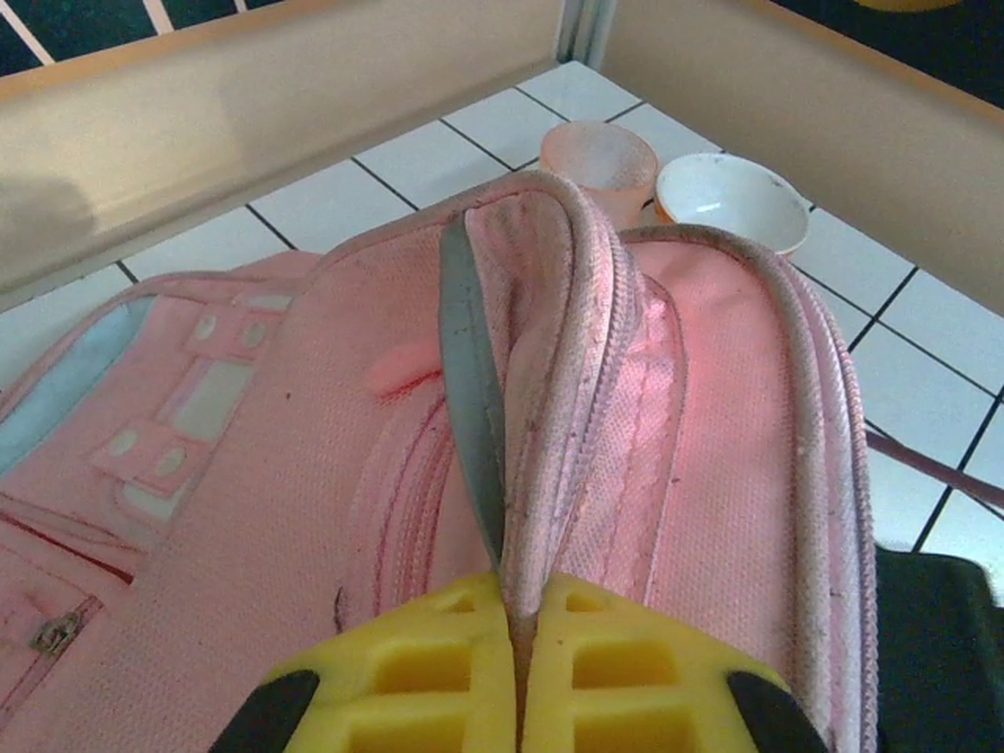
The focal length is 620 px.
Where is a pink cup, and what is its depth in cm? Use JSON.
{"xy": [612, 163], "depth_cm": 42.2}
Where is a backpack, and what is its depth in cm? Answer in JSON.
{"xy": [709, 505], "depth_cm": 10.6}
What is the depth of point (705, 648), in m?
0.069
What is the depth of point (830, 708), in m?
0.085
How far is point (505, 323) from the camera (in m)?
0.124
